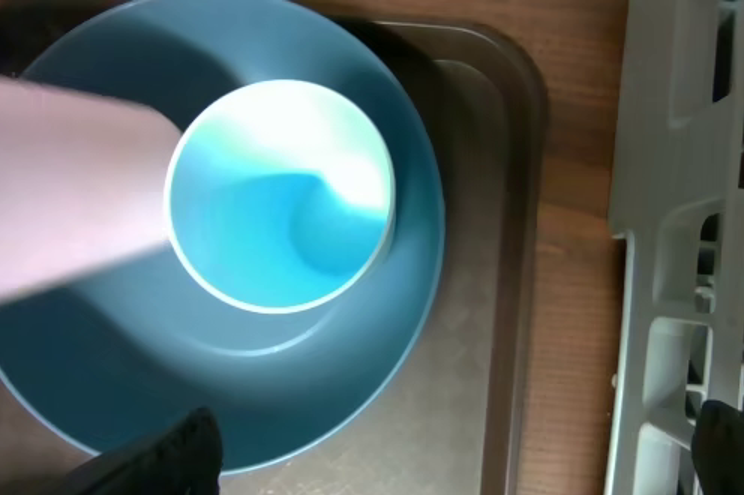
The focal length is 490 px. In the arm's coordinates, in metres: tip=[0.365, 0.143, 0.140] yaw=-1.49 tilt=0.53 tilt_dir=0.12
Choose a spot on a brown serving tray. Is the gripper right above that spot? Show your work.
Brown serving tray: pixel (408, 477)
Where the gripper would land: (452, 368)
Error right in the image: about -0.020 m
Error up in the image: about -0.054 m
Image right, in the arm's axes = (cos(yaw), sin(yaw)) = (cos(-1.49), sin(-1.49)) = (0.081, -0.997)
Image up, in the arm's axes = (-sin(yaw), cos(yaw)) = (0.997, 0.081)
Move = error right * image right + error up * image up = -0.020 * (0.081, -0.997) + (-0.054) * (0.997, 0.081) = (-0.055, 0.016) m
Target = tip + move = (0.365, 0.143) + (-0.055, 0.016) = (0.310, 0.159) m
Distance to move = sqrt((-0.055)^2 + 0.016^2) = 0.057 m
Lined up (within 0.02 m)? 0.057 >= 0.02, so no
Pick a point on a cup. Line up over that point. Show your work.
Cup: pixel (281, 195)
Where the gripper would land: (452, 368)
Error right in the image: about -0.079 m
Error up in the image: about 0.080 m
Image right, in the arm's axes = (cos(yaw), sin(yaw)) = (cos(-1.49), sin(-1.49)) = (0.081, -0.997)
Image up, in the arm's axes = (-sin(yaw), cos(yaw)) = (0.997, 0.081)
Move = error right * image right + error up * image up = -0.079 * (0.081, -0.997) + 0.080 * (0.997, 0.081) = (0.073, 0.085) m
Target = tip + move = (0.365, 0.143) + (0.073, 0.085) = (0.438, 0.228) m
Distance to move = sqrt(0.073^2 + 0.085^2) = 0.112 m
Lined up already (within 0.02 m)? 0.112 >= 0.02, so no
